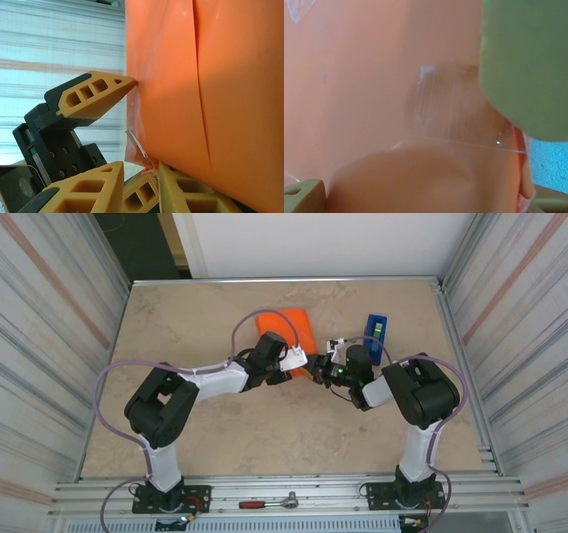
**Question:** farther from camera: the bulging paper at x=345, y=77 or the point at x=518, y=199?
**Answer:** The bulging paper at x=345, y=77

**Question:** Is the point at x=460, y=192 out past 5 centimetres from the camera?
**Answer:** Yes

**Question:** How far away from the viewer does the point at x=451, y=34 sit? No need to be exact.
**Answer:** Approximately 8 centimetres

**Question:** Tell me how far it is between the bulging paper at x=345, y=77 and the point at x=460, y=192. No need to be exact.
**Answer:** Approximately 6 centimetres

